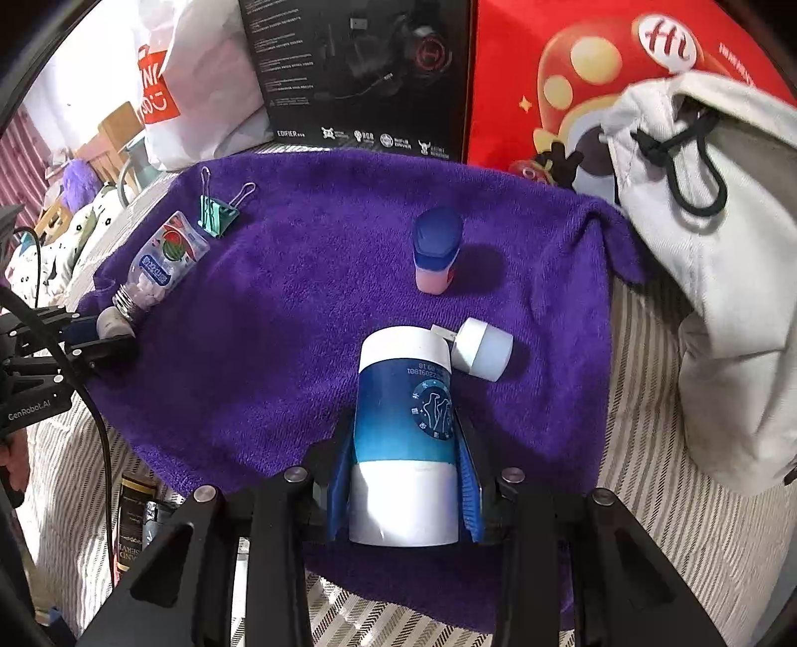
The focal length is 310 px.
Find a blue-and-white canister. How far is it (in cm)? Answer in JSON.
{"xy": [405, 497], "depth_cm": 8.1}
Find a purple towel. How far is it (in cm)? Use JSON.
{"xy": [244, 372], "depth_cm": 14.1}
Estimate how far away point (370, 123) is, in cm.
20.4
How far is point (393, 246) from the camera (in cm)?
17.2
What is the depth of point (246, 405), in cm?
13.3
